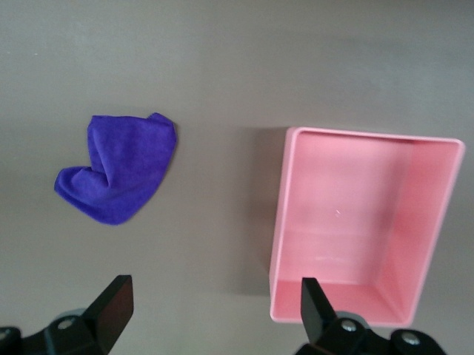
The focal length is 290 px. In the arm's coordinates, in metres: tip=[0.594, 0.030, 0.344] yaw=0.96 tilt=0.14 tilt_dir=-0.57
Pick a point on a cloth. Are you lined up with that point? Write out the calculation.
Cloth: at (130, 148)
Spot straight below the gripper: (229, 162)
Gap right in the image ≈ -0.158 m
Gap up in the image ≈ 0.031 m
Image right, in the arm's axes = (cos(yaw), sin(yaw)) = (cos(0.96), sin(0.96)) = (0.574, 0.819)
Image up, in the arm's axes = (-sin(yaw), cos(yaw)) = (-0.819, 0.574)
Move = gap right × image right + gap up × image up = -0.158 × (0.574, 0.819) + 0.031 × (-0.819, 0.574) = (-0.116, -0.112) m
Target = tip + move = (0.594, 0.030) + (-0.116, -0.112) = (0.478, -0.082) m
Distance to move = √((-0.116)² + (-0.112)²) = 0.161 m
Lined up (within 0.02 m)? 0.161 ≥ 0.02, so no
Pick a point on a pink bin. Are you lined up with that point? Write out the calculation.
Pink bin: at (364, 196)
Spot straight below the gripper: (229, 162)
Gap right in the image ≈ 0.242 m
Gap up in the image ≈ -0.065 m
Image right, in the arm's axes = (cos(yaw), sin(yaw)) = (cos(0.96), sin(0.96)) = (0.574, 0.819)
Image up, in the arm's axes = (-sin(yaw), cos(yaw)) = (-0.819, 0.574)
Move = gap right × image right + gap up × image up = 0.242 × (0.574, 0.819) + (-0.065) × (-0.819, 0.574) = (0.192, 0.161) m
Target = tip + move = (0.594, 0.030) + (0.192, 0.161) = (0.786, 0.191) m
Distance to move = √(0.192² + 0.161²) = 0.251 m
Lined up (within 0.02 m)? 0.251 ≥ 0.02, so no
